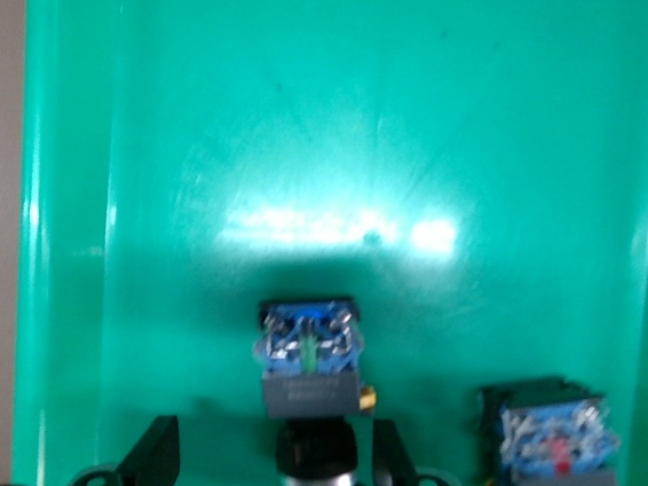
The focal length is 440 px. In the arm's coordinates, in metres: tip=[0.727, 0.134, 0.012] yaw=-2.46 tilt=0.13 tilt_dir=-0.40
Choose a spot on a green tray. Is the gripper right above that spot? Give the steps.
Green tray: pixel (453, 165)
Spot straight below the gripper: (278, 438)
Offset right in the picture ~ 0.067 m
Offset up in the picture ~ 0.102 m
Picture right, in the arm's axes = (cos(yaw), sin(yaw)) = (cos(-2.46), sin(-2.46)) = (-0.777, -0.630)
Picture up, in the arm's axes = (-sin(yaw), cos(yaw)) = (0.630, -0.777)
Move = offset right * picture right + offset up * picture up = 0.067 * (-0.777, -0.630) + 0.102 * (0.630, -0.777) = (0.012, -0.121) m
Goal = tip + move = (0.727, 0.134) + (0.012, -0.121) = (0.739, 0.013) m
Distance to move = sqrt(0.012**2 + (-0.121)**2) = 0.122 m
Lined up (within 0.02 m)? 0.122 >= 0.02, so no
